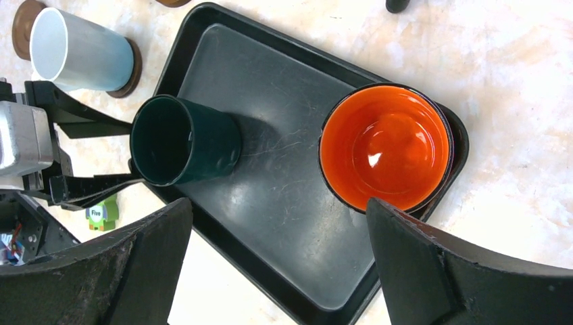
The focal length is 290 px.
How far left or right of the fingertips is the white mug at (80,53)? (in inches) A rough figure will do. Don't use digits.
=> left by ten inches
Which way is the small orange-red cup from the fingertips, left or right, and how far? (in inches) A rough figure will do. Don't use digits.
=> right by four inches
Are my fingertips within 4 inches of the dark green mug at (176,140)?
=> no
